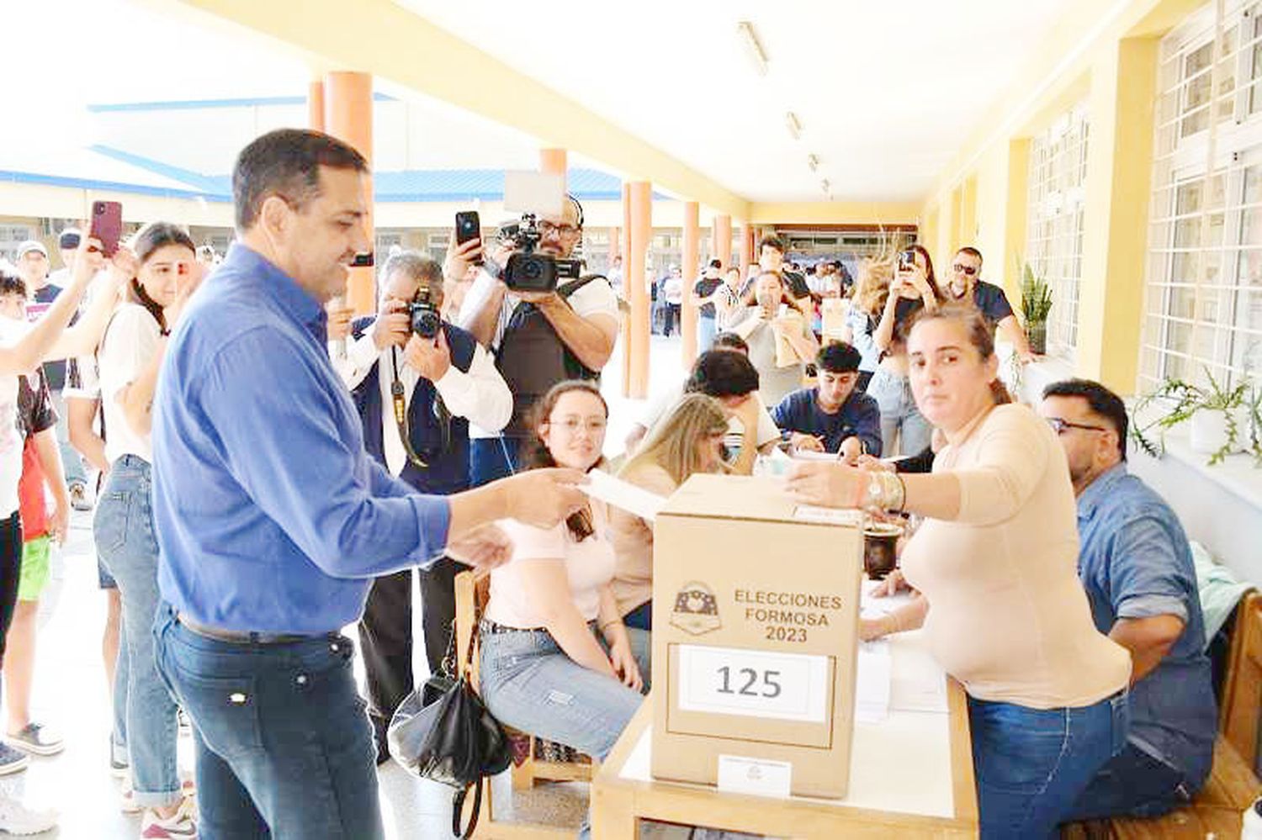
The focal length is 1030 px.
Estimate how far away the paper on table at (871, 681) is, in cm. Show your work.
Opposite edges: (875, 641), (873, 721)
Real size ~ 12.7 cm
Size in the image = sqrt((875 - 873)**2 + (721 - 641)**2) = 80 px
Distance = focal length * real size / size in the image = 1030 * 12.7 / 80 = 163.5 cm
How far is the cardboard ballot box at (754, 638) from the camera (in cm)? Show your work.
Opposite edges: (760, 477), (746, 786)
Real size ~ 35.9 cm
Size in the image = sqrt((760 - 746)**2 + (786 - 477)**2) = 309 px
Distance = focal length * real size / size in the image = 1030 * 35.9 / 309 = 119.7 cm
